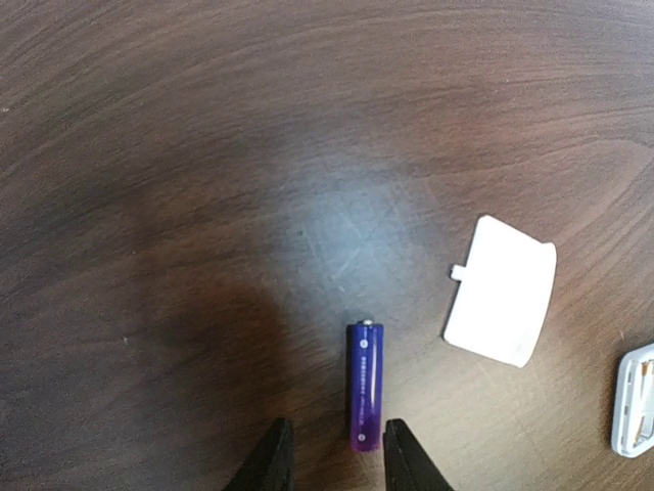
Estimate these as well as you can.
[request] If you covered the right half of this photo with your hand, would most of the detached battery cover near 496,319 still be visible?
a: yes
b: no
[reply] b
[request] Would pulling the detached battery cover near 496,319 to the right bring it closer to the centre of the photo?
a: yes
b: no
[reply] b
